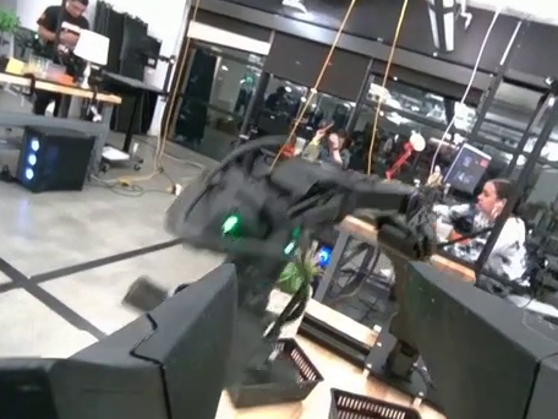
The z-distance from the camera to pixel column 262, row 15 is 4.78 meters.
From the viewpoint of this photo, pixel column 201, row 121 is 5.14 meters away.
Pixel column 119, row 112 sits 4.40 meters from the camera.
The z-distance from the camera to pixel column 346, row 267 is 3.20 meters.
